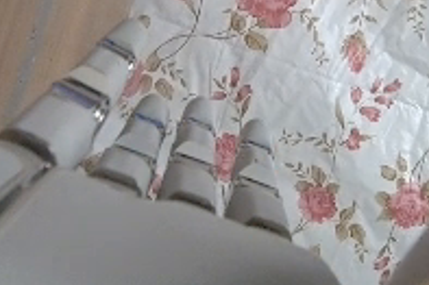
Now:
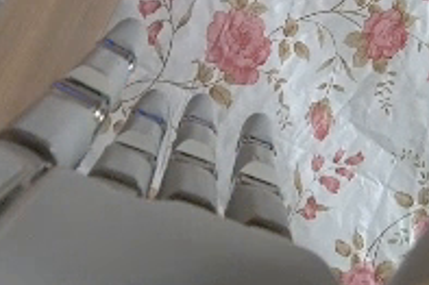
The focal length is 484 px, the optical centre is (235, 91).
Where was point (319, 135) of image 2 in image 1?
[355, 68]
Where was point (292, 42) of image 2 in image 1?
out of view
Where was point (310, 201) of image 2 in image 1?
[353, 132]
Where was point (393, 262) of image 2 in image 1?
out of view
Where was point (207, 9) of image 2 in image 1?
out of view
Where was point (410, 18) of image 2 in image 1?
out of view
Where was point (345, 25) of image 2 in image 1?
out of view
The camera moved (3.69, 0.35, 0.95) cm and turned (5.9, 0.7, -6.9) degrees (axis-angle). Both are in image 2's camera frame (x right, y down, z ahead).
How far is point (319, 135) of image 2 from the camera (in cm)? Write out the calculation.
In image 1: (355, 68)
Lens distortion: small
Corrected for the turn = (355, 68) rotated by (-5.9, -0.7, 6.9) degrees = (348, 132)
Parallax in x = 348 − 319 = 29 px
Pixels from centre = 348 − 235 = 113 px
Depth = (focal length × move right − pixels from centre × move ahead) / parallax = (484 × 3.69 − 113 × 0.95) / 29 = (1785.96 − 107.35) / 29 = 1678.61 / 29 = 57.9 cm
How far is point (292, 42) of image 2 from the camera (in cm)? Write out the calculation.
In image 1: out of view, so can't triangulate
Estimated depth ≈ 58.0 cm
